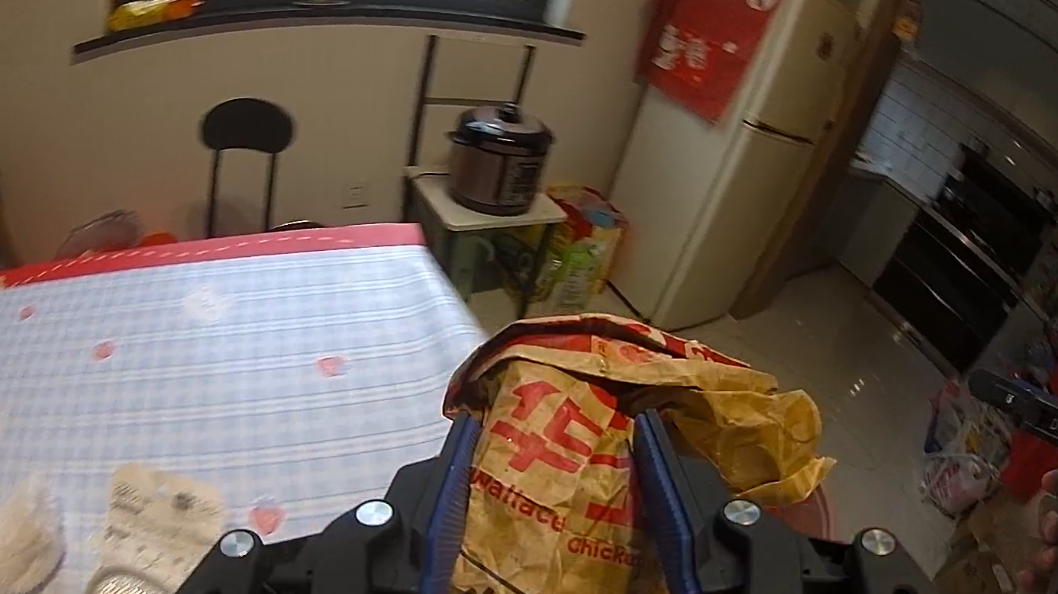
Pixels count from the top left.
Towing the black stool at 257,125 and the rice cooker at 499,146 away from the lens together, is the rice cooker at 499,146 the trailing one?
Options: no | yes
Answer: no
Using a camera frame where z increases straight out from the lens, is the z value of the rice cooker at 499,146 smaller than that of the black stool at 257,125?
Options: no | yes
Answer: no
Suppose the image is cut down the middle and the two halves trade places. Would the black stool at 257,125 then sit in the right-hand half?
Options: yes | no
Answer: yes
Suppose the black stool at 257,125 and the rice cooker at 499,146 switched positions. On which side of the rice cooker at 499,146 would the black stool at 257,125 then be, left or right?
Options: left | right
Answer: right
